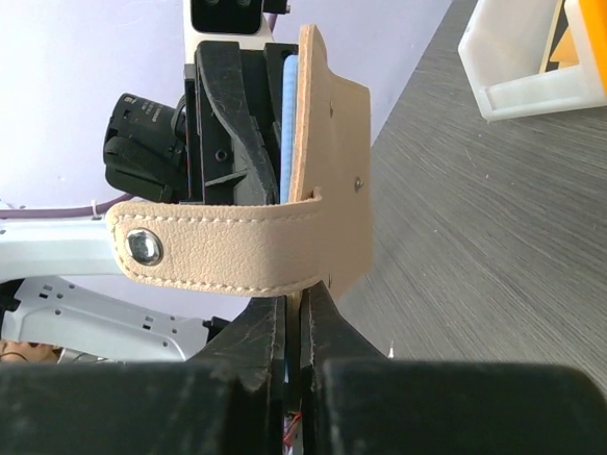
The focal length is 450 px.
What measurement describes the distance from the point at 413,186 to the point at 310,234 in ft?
1.424

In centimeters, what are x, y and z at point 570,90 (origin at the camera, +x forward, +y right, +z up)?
(29.8, 17.8, 9.2)

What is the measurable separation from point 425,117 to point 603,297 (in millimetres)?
346

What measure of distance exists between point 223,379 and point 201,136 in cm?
22.5

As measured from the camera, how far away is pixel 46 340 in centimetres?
43.8

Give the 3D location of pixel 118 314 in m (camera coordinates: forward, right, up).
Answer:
(0.464, -0.192, -0.091)

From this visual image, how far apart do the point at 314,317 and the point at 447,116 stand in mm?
466

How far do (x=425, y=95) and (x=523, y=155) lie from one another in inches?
9.37

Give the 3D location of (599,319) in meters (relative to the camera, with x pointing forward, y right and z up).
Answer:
(0.260, 0.173, -0.054)

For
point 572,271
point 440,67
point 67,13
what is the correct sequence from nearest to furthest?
point 572,271 → point 440,67 → point 67,13

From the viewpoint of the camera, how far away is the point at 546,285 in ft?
0.992

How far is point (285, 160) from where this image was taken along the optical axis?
0.393ft

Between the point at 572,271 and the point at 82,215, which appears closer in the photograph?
the point at 572,271

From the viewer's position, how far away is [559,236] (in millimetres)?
308

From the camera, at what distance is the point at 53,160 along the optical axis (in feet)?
2.286

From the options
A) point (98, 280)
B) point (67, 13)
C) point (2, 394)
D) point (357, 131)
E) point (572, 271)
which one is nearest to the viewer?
point (2, 394)

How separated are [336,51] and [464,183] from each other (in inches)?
14.04

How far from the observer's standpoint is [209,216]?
0.332 ft

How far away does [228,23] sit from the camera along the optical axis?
0.869 ft

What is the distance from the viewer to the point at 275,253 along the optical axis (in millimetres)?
102

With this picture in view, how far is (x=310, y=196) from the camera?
11.8 centimetres

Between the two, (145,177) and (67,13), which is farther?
(67,13)

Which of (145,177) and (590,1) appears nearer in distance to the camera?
(590,1)
